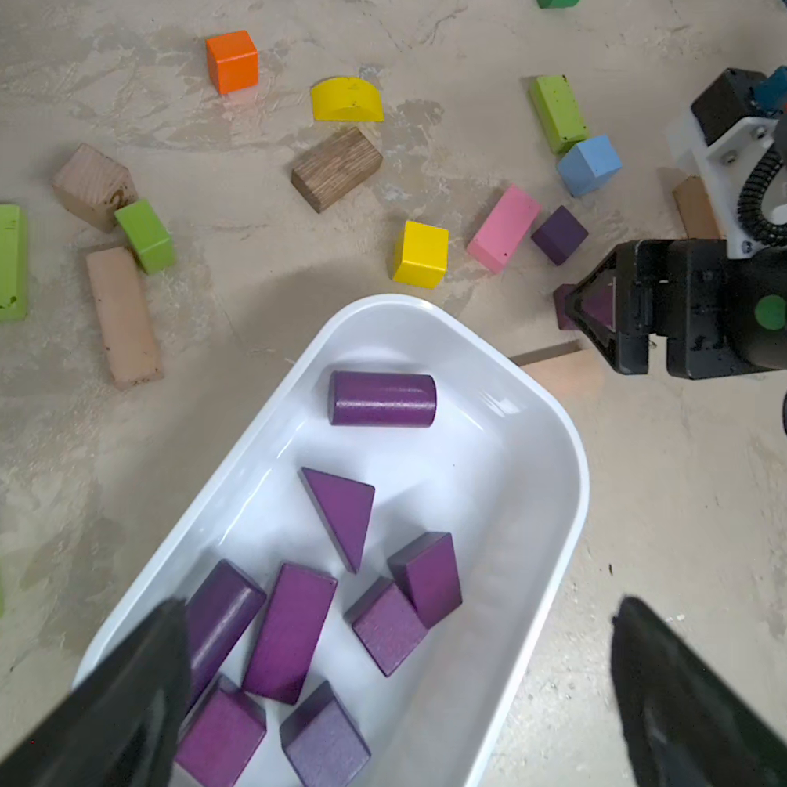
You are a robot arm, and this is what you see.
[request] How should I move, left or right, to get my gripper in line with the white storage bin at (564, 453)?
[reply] Right.
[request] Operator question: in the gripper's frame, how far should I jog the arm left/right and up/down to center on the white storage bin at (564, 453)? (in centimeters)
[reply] 8.6 cm right; 9.8 cm down.
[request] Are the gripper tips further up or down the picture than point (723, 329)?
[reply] Down.
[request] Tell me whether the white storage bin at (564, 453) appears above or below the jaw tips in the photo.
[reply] Above.
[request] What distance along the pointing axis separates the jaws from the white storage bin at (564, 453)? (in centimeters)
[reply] 16.0 cm.
